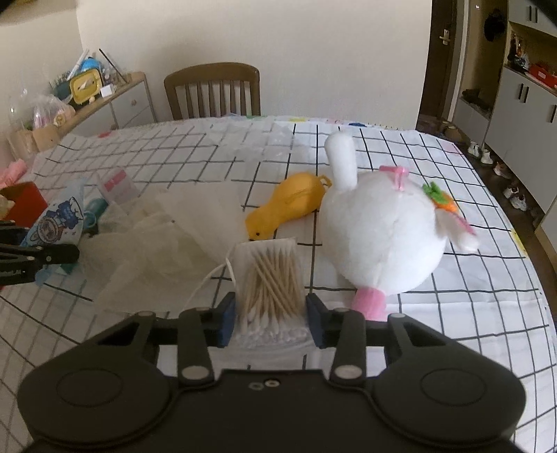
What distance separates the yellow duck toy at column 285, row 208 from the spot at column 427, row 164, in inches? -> 9.8 in
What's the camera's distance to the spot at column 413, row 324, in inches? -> 3.1 in
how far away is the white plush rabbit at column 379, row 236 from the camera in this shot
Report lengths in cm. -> 16.0 cm
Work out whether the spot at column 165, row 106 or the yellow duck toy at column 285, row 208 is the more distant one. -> the spot at column 165, row 106
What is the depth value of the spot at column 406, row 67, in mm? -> 843 mm
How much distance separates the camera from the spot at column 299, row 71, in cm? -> 93.7 cm
